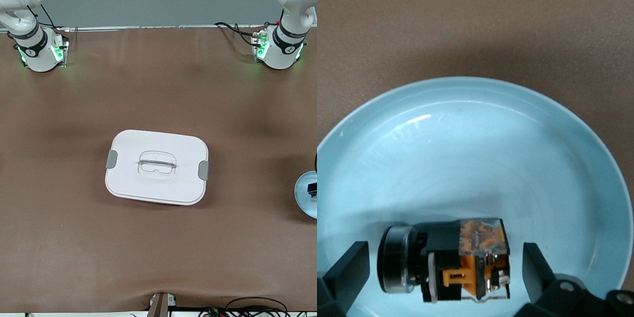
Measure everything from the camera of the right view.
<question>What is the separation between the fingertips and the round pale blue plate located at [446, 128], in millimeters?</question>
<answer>Looks like 82 mm.</answer>
